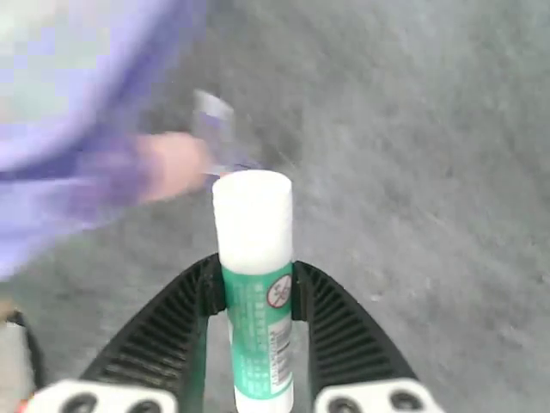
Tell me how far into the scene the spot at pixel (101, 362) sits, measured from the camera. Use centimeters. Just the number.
8.2
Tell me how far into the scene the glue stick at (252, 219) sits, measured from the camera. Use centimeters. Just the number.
11.0
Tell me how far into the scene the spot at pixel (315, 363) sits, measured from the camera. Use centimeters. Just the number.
8.8
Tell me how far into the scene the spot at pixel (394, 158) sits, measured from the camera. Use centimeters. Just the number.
24.6
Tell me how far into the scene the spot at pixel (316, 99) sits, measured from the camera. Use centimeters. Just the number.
23.8
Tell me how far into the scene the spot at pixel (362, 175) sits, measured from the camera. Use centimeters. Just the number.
24.9
